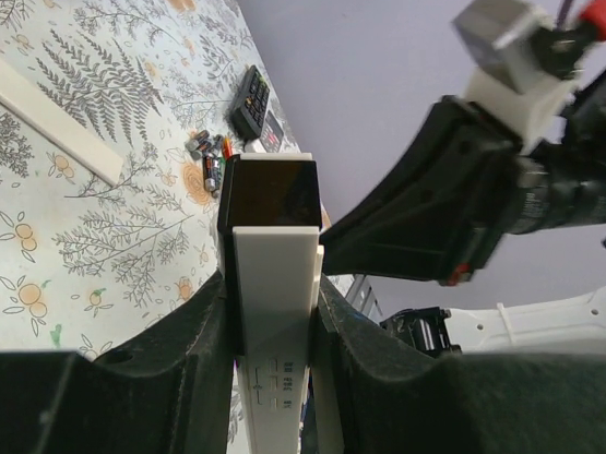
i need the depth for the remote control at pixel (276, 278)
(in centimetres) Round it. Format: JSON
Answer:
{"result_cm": 10}
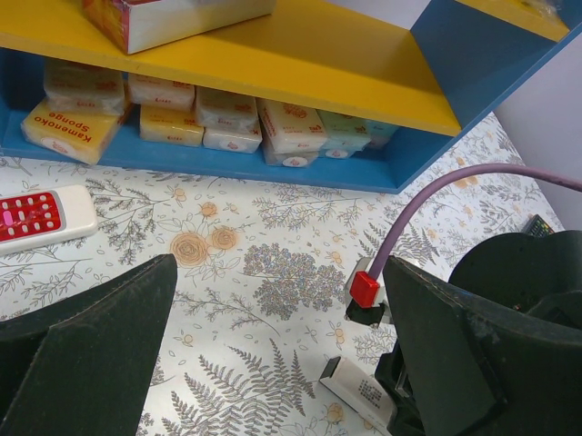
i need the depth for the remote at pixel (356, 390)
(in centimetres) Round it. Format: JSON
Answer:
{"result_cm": 34}
